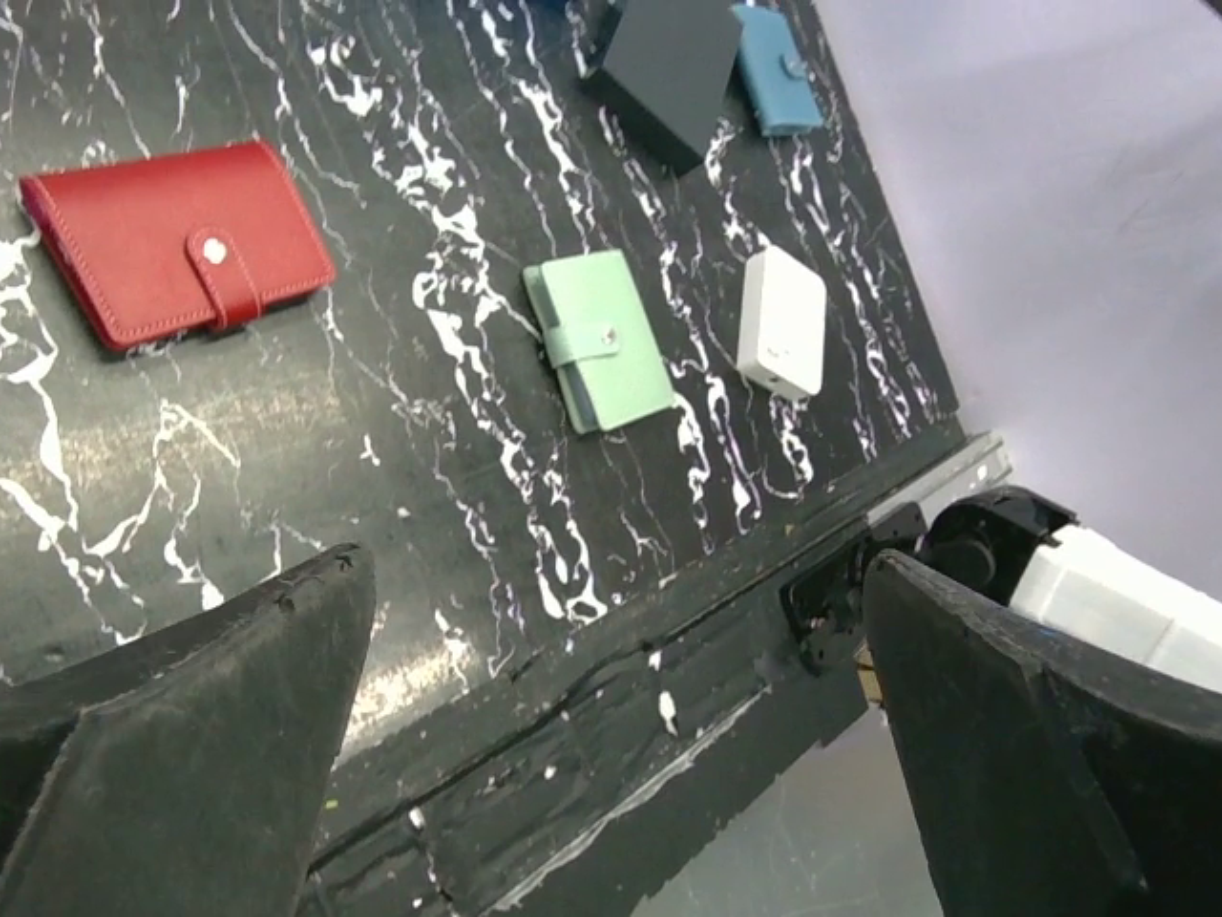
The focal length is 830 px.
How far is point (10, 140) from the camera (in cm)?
33.6
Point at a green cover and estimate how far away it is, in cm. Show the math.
Location: (600, 344)
Opposite edges: (572, 259), (627, 423)
Size in the image = sqrt((627 - 572)^2 + (423 - 259)^2) = 173 px
True size ≈ 10.4 cm
Depth = focal length * true size / size in the image = 830 * 10.4 / 173 = 49.9 cm
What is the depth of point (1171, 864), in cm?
6.6
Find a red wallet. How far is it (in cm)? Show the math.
Location: (180, 234)
Opposite edges: (61, 266), (308, 214)
Size in the image = sqrt((308 - 61)^2 + (266 - 214)^2) = 252 px
True size ≈ 10.6 cm
Depth = focal length * true size / size in the image = 830 * 10.6 / 252 = 34.9 cm
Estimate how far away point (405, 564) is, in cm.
41.2
